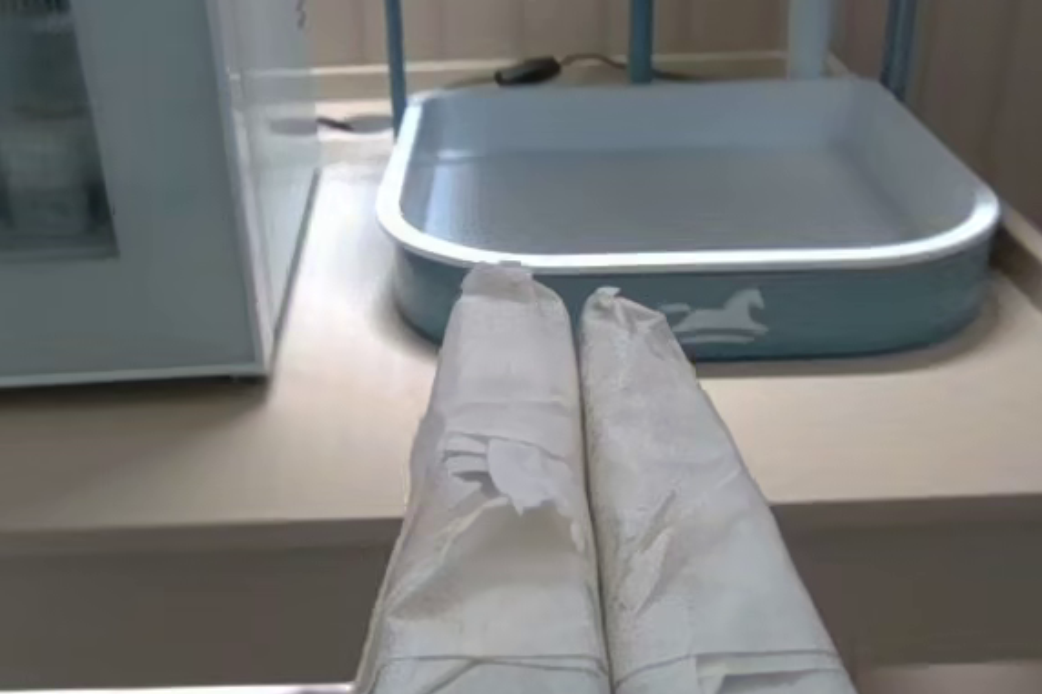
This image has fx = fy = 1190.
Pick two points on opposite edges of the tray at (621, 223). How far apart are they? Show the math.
Real size ≈ 32.8 cm
Edge pixels: (385, 230), (999, 212)
Size in pixels = √((999 − 385)² + (230 − 212)²) = 614 px
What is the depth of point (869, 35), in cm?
105.1
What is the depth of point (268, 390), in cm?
60.5
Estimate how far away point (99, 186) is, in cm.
55.3
